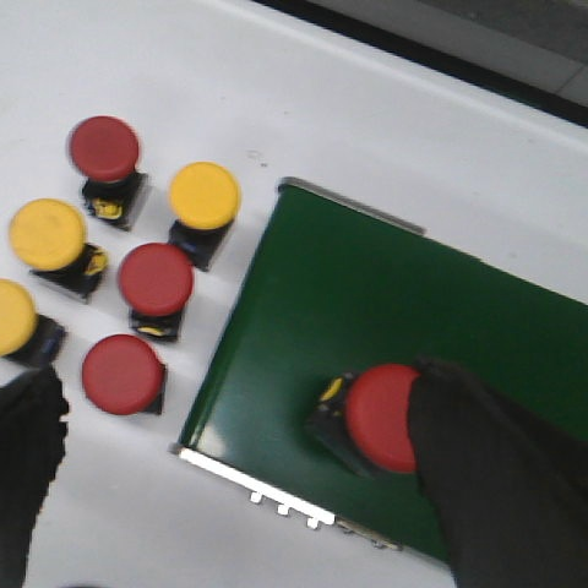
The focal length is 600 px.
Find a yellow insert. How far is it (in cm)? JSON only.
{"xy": [48, 227], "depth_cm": 30.0}
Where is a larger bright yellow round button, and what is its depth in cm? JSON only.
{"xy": [203, 190], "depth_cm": 31.3}
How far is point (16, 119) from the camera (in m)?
0.400
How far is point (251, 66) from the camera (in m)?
0.426
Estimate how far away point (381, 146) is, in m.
0.415
